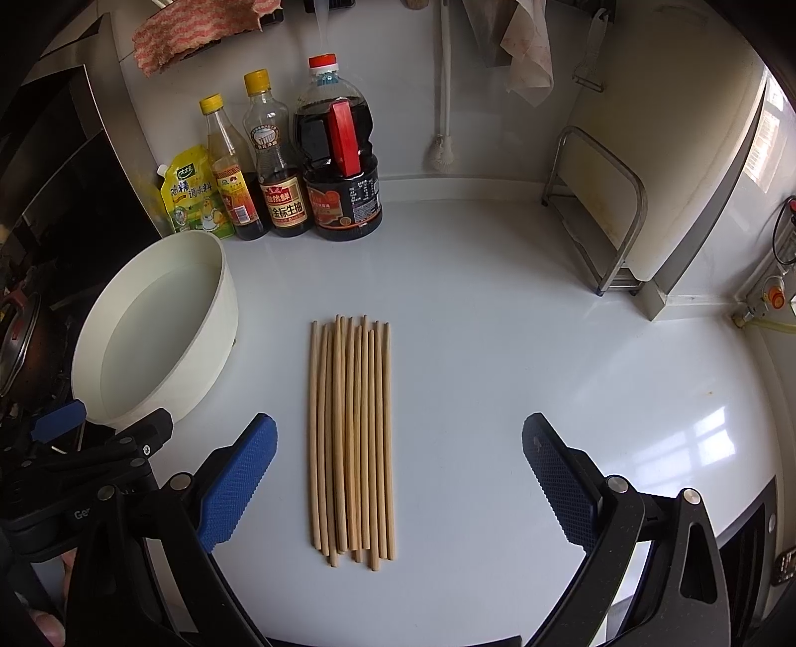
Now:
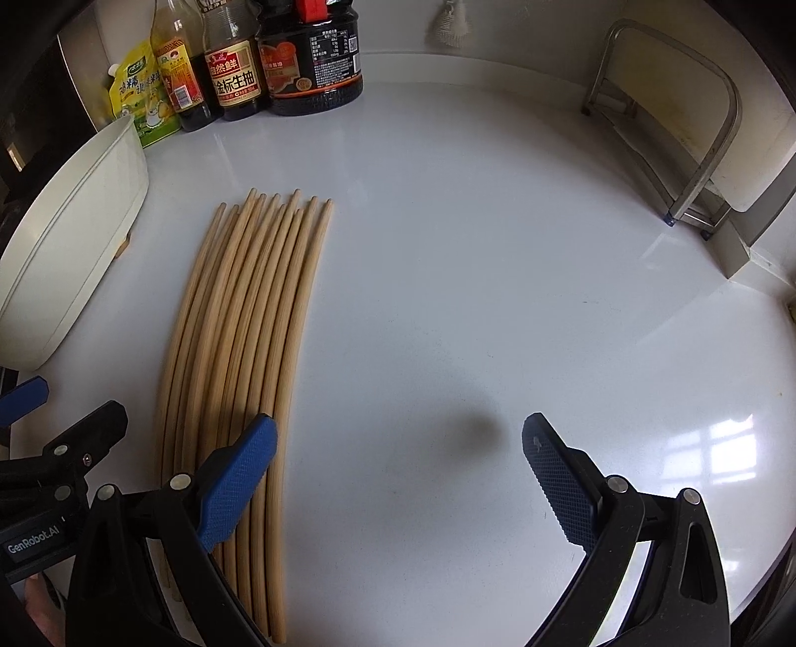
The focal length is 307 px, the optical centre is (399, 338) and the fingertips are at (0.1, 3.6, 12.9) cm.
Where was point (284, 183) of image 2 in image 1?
[344, 302]
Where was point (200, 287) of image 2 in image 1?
[321, 379]
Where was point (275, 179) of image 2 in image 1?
[334, 296]
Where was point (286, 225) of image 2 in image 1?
[366, 339]
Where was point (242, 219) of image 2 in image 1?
[338, 336]
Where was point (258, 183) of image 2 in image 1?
[326, 300]
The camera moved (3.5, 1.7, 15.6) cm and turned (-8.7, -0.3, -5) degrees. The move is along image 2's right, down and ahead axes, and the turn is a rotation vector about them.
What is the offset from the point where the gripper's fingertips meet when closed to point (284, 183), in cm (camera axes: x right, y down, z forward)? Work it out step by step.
In image 1: (344, 302)
Lens distortion: too large to triangulate
Estimated depth ≈ 18.5 cm
Right of the camera ≈ -8.1 cm
Down from the camera ≈ -10.9 cm
Offset = (right, down, depth) - fingertips = (-8.1, -10.9, 18.5) - (0.1, 3.6, 12.9) = (-8.2, -14.5, 5.6) cm
Between the fingers? no
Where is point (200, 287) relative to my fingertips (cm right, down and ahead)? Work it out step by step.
In image 1: (321, 379)
Lens distortion: too large to triangulate
Estimated depth ≈ 14.6 cm
Right of the camera ≈ -11.4 cm
Down from the camera ≈ -2.9 cm
Offset = (right, down, depth) - fingertips = (-11.4, -2.9, 14.6) - (0.1, 3.6, 12.9) = (-11.5, -6.5, 1.7) cm
Between the fingers? no
